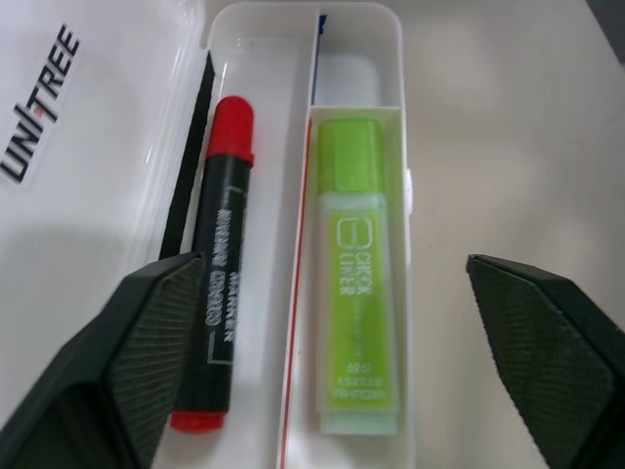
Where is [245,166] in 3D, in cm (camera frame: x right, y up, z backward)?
(-2.5, 2.6, -14.5)

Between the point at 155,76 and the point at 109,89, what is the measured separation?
2.5 centimetres

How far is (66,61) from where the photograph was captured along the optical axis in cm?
11.3

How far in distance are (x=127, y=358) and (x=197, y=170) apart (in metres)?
0.100

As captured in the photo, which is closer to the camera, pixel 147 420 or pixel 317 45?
pixel 147 420

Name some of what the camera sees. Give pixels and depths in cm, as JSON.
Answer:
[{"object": "red marker", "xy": [220, 262], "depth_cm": 12.7}, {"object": "green marker", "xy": [356, 289], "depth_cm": 12.4}]

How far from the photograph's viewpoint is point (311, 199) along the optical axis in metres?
0.148

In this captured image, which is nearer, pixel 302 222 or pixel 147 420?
pixel 147 420

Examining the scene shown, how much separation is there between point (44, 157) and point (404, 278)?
11.4cm

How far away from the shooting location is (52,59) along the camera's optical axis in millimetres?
109

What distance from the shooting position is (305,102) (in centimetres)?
16.6

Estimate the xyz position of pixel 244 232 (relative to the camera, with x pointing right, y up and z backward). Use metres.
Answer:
(-0.024, 0.001, -0.139)

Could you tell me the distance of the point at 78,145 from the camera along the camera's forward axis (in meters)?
0.115

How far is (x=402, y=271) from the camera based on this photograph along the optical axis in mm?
132

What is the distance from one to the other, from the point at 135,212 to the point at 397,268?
9.3cm

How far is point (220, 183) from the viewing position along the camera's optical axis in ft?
0.453

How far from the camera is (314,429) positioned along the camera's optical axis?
0.121 meters

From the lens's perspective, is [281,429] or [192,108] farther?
[192,108]
